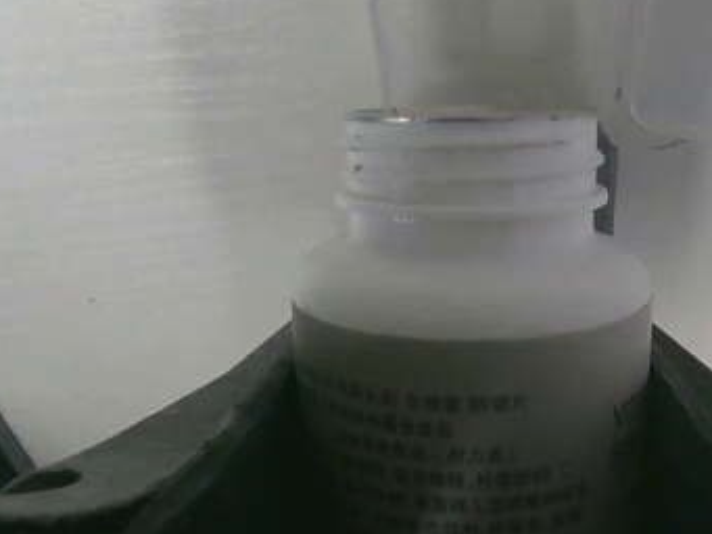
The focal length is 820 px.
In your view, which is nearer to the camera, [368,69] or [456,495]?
[456,495]

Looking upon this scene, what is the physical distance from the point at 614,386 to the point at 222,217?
103 millimetres

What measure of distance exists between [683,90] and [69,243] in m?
0.132

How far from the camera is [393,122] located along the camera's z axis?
98 millimetres

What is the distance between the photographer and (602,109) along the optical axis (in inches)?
6.04

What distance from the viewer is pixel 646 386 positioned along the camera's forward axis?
0.107 metres

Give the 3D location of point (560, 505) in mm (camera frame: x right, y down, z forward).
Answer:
(25, 29, 98)

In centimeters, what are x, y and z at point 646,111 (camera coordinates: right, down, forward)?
(4.7, -2.5, 12.6)

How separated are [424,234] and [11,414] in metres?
0.162

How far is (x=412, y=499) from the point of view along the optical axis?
0.328 feet

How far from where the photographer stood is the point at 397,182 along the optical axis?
99 mm

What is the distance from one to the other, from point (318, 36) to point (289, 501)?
0.271 feet

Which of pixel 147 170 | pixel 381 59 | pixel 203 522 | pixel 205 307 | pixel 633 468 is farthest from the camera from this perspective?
pixel 205 307

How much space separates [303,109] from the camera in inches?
6.31

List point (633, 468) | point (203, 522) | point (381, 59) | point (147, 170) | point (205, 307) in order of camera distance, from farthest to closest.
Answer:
point (205, 307)
point (147, 170)
point (381, 59)
point (633, 468)
point (203, 522)

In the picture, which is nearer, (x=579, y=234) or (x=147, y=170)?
(x=579, y=234)

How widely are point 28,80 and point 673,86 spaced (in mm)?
118

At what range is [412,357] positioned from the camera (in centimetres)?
9.6

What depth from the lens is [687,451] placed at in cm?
9.0

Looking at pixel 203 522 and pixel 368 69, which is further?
pixel 368 69

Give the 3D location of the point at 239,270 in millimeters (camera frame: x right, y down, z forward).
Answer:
(-25, 0, 187)

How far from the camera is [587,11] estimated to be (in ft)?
0.463
